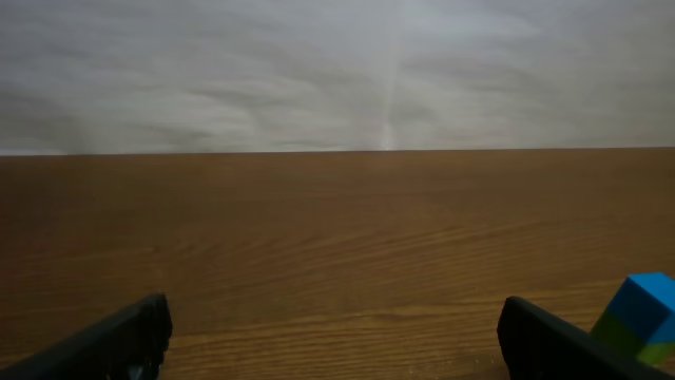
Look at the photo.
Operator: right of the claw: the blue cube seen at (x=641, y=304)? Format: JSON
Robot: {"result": true}
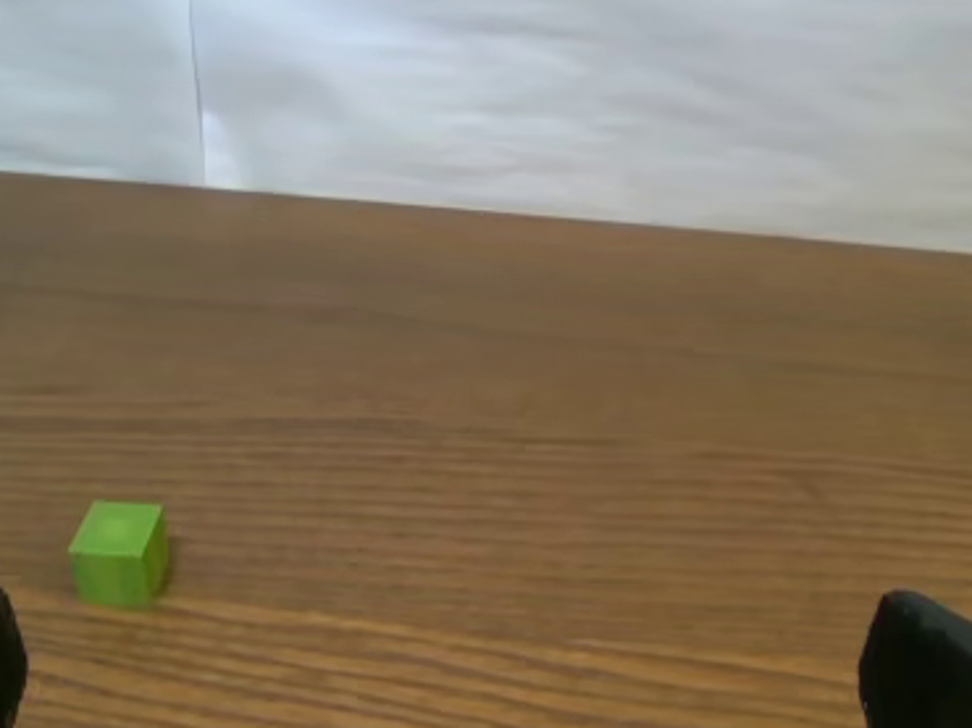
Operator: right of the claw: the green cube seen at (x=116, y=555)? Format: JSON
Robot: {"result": false}
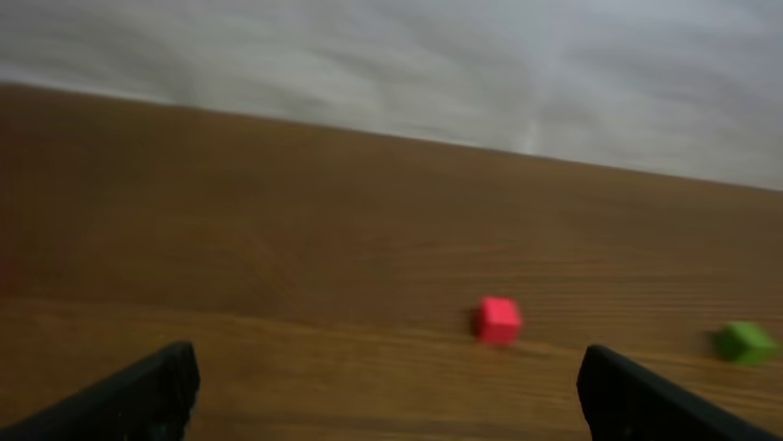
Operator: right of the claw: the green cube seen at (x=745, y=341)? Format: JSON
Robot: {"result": true}
